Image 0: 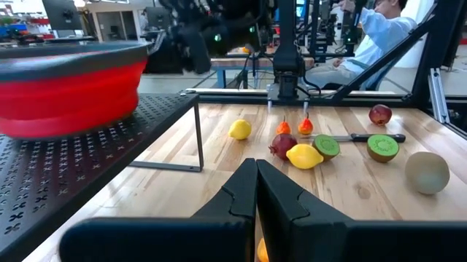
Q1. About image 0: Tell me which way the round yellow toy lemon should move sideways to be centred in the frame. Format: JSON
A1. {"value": "left"}

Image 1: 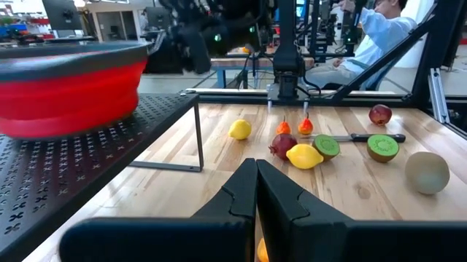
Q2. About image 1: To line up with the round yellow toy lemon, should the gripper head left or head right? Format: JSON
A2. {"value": "right"}

